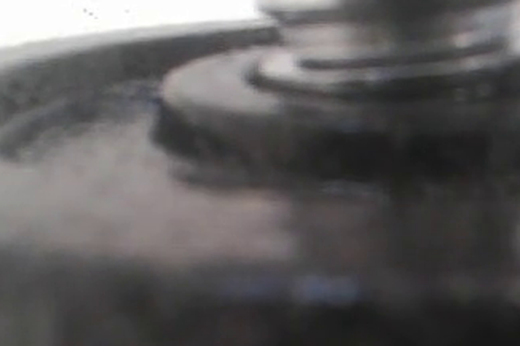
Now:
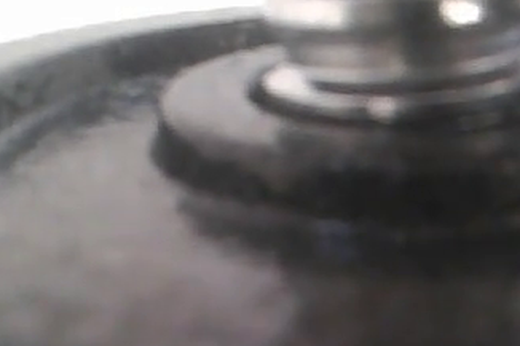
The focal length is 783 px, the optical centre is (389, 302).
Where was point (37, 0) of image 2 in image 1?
out of view
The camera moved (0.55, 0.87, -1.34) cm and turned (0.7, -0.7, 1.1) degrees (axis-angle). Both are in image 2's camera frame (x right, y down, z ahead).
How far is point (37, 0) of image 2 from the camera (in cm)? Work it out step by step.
In image 1: out of view, so can't triangulate
Estimated depth ≈ 22.8 cm
